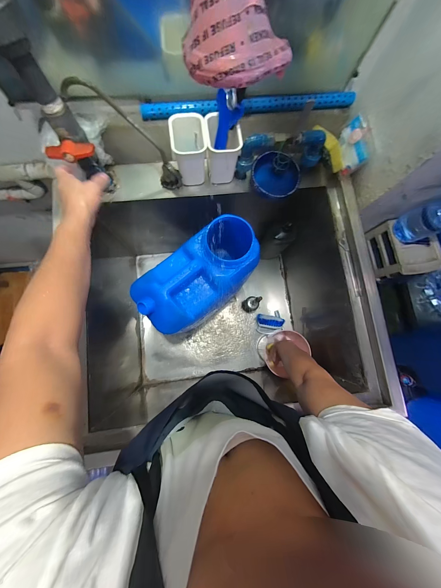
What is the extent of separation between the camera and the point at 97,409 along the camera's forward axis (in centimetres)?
47.2

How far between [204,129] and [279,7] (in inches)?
8.19

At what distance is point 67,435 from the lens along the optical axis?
0.686ft

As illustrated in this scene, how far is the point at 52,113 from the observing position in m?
0.37

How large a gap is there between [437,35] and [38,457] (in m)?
0.74

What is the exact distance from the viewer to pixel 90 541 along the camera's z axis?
5.86 inches

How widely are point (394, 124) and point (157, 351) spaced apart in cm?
91.3

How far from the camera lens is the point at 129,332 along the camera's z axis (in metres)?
0.82

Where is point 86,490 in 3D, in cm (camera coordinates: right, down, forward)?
(-11.0, 16.2, 17.7)

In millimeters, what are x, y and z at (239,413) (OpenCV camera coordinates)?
(25, 161, 292)

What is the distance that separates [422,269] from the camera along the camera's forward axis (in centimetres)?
61.1

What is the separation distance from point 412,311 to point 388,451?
732 millimetres

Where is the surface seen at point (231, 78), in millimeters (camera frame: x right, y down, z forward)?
(7, -133, 133)

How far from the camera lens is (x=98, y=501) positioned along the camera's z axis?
17.3 centimetres

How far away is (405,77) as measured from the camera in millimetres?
393

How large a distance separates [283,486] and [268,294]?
0.76m

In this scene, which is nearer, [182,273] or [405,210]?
[182,273]

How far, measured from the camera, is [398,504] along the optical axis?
0.576 feet

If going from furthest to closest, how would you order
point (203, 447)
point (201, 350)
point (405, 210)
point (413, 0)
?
point (201, 350) > point (405, 210) > point (413, 0) > point (203, 447)

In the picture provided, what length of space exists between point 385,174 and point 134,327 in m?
0.87

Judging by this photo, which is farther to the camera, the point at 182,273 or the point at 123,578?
the point at 182,273

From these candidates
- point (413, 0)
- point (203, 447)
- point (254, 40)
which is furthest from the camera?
point (413, 0)

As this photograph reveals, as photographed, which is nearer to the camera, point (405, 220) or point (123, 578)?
point (123, 578)
